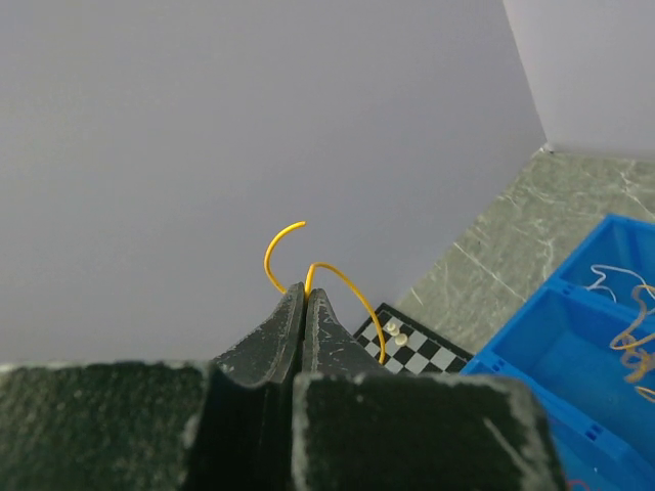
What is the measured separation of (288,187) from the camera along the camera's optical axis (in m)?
0.716

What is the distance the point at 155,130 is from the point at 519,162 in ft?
2.676

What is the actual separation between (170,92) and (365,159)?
36.2 cm

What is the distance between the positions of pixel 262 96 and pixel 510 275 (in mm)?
570

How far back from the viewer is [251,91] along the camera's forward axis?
0.638 meters

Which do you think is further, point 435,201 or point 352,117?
point 435,201

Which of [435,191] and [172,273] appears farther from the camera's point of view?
[435,191]

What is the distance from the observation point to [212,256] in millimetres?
688

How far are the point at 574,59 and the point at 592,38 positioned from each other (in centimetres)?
5.5

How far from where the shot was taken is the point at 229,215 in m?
0.681

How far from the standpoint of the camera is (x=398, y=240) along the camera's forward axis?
86.4 cm

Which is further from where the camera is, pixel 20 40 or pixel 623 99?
pixel 623 99

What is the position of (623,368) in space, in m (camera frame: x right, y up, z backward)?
(0.425, -0.172, -0.565)

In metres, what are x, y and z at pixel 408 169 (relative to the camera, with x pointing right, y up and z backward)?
(0.170, 0.162, -0.824)

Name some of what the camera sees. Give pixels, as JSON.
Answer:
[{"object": "cable", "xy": [369, 309]}]

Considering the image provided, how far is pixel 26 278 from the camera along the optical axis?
571mm

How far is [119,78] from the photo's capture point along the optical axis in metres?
0.550

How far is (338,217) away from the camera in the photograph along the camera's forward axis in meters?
0.781
